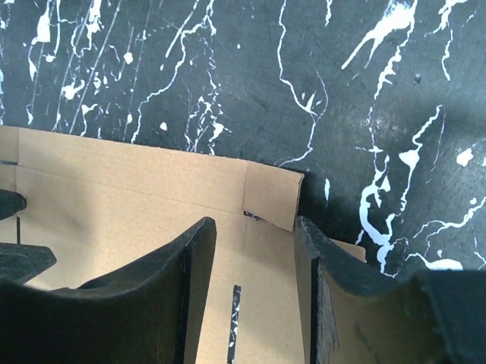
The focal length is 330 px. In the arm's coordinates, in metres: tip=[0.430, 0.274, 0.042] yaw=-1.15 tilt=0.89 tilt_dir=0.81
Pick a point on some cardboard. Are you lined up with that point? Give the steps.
Cardboard: at (118, 195)
Where the gripper would land, going straight down: (270, 217)
Gap right in the picture ≈ -0.107 m
Gap up in the picture ≈ 0.007 m
Picture right, in the arm's axes = (cos(yaw), sin(yaw)) = (cos(-1.15), sin(-1.15)) = (0.408, -0.913)
Picture up, in the arm's axes = (-sin(yaw), cos(yaw)) = (0.913, 0.408)
Move = gap right × picture right + gap up × picture up = -0.107 × (0.408, -0.913) + 0.007 × (0.913, 0.408) = (-0.037, 0.101) m
Goal = tip + move = (0.430, 0.274) + (-0.037, 0.101) = (0.393, 0.375) m
Distance to move = √((-0.037)² + 0.101²) = 0.108 m
Lined up (within 0.02 m)? 0.108 ≥ 0.02, so no
